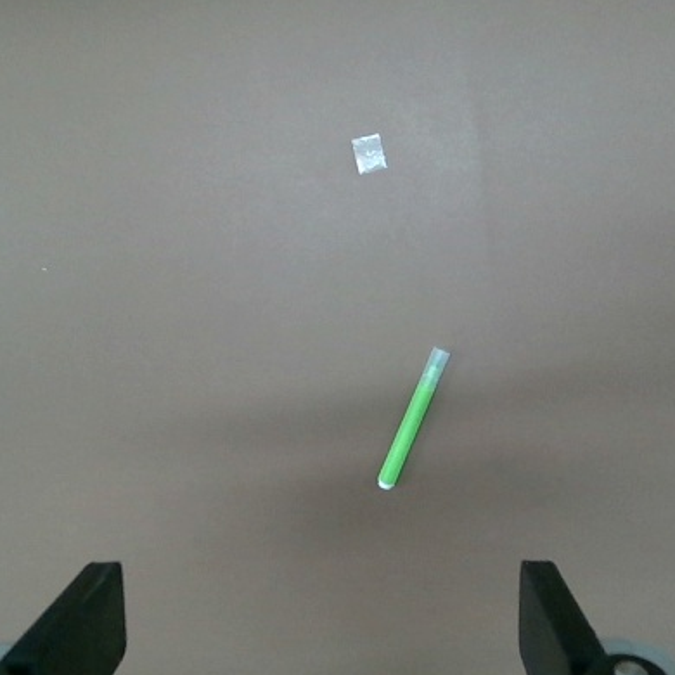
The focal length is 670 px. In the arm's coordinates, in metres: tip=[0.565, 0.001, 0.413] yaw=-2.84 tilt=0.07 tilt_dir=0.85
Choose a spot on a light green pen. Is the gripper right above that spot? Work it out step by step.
Light green pen: at (426, 385)
Spot straight below the gripper: (383, 335)
Gap right in the picture ~ 0.036 m
Gap up in the picture ~ -0.042 m
Picture right, in the arm's axes = (cos(yaw), sin(yaw)) = (cos(-2.84), sin(-2.84)) = (-0.955, -0.297)
Picture up, in the arm's axes = (-sin(yaw), cos(yaw)) = (0.297, -0.955)
Move = gap right * picture right + gap up * picture up = 0.036 * (-0.955, -0.297) + (-0.042) * (0.297, -0.955) = (-0.047, 0.029) m
New position = tip + move = (0.565, 0.001) + (-0.047, 0.029) = (0.518, 0.030) m
Length of the move = sqrt((-0.047)**2 + 0.029**2) = 0.055 m
Lined up (within 0.02 m)? 0.055 >= 0.02, so no
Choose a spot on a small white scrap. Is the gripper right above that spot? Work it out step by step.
Small white scrap: at (369, 146)
Spot straight below the gripper: (383, 335)
Gap right in the picture ~ -0.008 m
Gap up in the picture ~ 0.155 m
Picture right, in the arm's axes = (cos(yaw), sin(yaw)) = (cos(-2.84), sin(-2.84)) = (-0.955, -0.297)
Picture up, in the arm's axes = (-sin(yaw), cos(yaw)) = (0.297, -0.955)
Move = gap right * picture right + gap up * picture up = -0.008 * (-0.955, -0.297) + 0.155 * (0.297, -0.955) = (0.054, -0.146) m
New position = tip + move = (0.565, 0.001) + (0.054, -0.146) = (0.619, -0.145) m
Length of the move = sqrt(0.054**2 + (-0.146)**2) = 0.156 m
Lined up (within 0.02 m)? 0.156 >= 0.02, so no
